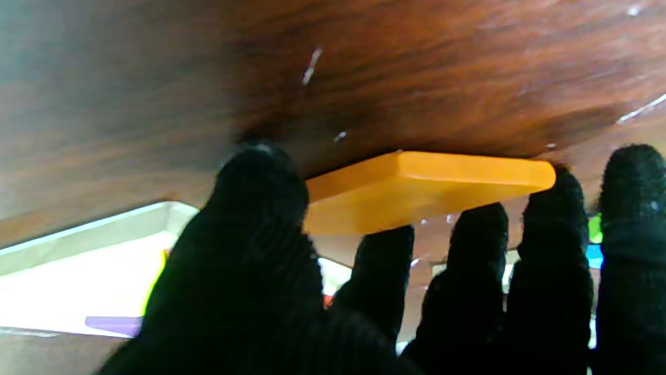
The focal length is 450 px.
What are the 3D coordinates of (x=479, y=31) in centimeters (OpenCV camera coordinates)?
(2.9, -3.0, 8.5)

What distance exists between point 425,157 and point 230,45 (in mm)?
55

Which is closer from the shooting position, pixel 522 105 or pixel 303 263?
pixel 303 263

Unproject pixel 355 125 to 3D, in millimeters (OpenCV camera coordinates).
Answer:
(6, -15, 111)

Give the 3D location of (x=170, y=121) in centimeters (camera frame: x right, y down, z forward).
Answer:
(-3.6, -1.5, 10.9)

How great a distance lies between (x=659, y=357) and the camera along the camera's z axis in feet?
0.270

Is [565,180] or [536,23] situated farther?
[565,180]

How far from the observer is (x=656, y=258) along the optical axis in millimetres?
90

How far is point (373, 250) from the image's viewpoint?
14.0 cm

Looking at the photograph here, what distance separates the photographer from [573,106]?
0.344 ft

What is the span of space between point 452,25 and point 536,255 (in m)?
0.067

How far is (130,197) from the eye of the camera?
5.46 inches

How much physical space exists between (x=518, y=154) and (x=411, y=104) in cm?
4.1

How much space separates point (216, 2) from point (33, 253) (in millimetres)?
127

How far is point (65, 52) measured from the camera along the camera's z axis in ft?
0.298

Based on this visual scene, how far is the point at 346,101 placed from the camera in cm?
10.3

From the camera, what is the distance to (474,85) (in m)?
0.098

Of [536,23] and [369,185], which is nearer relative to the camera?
[536,23]

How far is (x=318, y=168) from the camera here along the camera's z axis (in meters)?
0.127

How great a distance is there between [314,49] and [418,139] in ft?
0.131
